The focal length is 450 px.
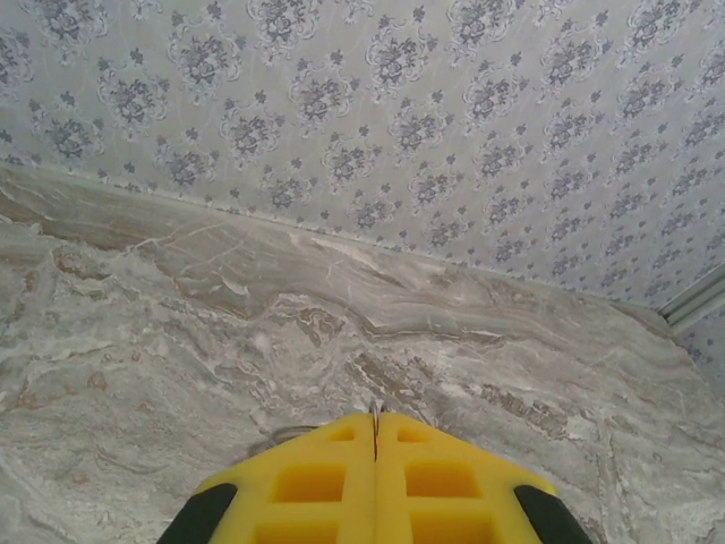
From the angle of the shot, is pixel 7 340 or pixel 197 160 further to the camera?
pixel 197 160

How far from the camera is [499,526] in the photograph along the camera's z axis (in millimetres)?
56

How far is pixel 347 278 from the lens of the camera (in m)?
0.54

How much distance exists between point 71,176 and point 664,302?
980mm

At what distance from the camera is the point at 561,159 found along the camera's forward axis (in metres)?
0.56

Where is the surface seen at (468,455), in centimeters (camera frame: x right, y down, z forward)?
(1.6, 3.0, 7.2)

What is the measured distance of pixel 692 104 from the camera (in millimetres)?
527

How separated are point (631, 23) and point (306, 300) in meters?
0.44

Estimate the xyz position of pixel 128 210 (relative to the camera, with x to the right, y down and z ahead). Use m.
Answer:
(-0.258, -0.067, 0.476)

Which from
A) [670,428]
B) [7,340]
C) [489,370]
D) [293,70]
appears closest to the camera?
[7,340]

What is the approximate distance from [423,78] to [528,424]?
400 millimetres

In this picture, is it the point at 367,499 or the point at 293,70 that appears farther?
the point at 293,70

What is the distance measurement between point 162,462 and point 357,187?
36.5 cm

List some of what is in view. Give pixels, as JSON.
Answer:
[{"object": "keyring", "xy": [373, 406]}]

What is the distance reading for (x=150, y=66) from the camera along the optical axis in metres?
0.42

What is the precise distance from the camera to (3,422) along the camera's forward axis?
1.009ft

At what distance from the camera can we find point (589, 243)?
0.69 meters

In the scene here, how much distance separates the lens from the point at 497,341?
581 millimetres
